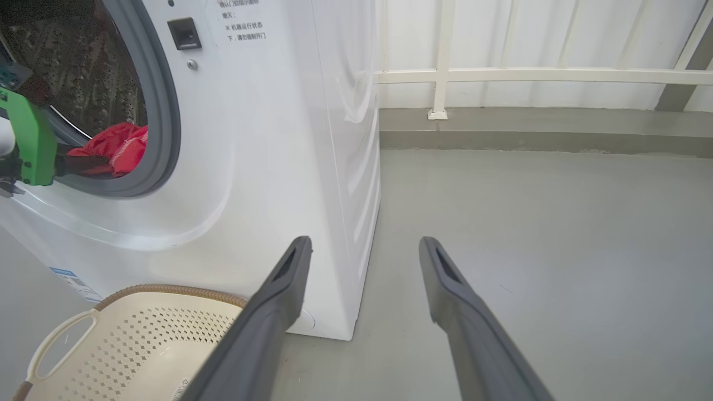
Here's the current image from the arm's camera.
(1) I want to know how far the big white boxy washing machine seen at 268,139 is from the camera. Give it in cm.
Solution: 24 cm
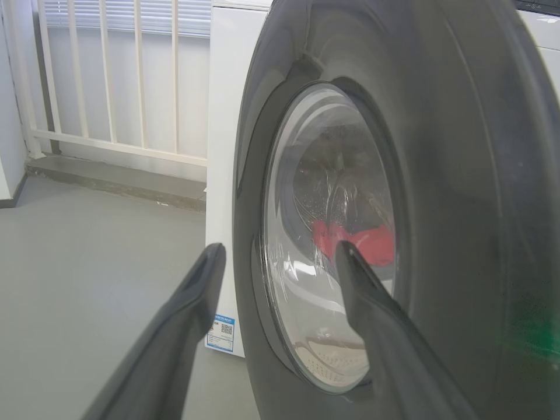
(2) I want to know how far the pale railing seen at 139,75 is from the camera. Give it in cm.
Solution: 140 cm
